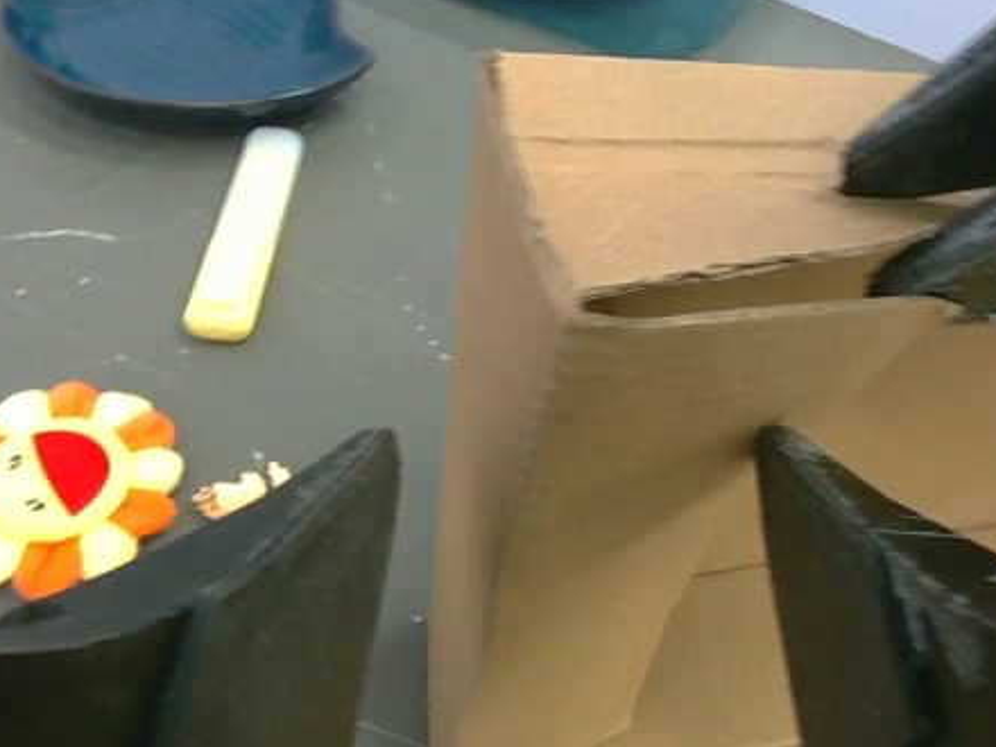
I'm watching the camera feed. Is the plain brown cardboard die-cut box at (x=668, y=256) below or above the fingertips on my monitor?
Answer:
Above.
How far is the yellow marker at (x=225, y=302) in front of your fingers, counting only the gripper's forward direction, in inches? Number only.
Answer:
5.1
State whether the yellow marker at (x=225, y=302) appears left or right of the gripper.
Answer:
left
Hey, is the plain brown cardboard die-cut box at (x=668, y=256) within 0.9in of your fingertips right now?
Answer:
No.
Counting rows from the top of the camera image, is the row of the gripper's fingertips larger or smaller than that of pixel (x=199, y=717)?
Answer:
Smaller.
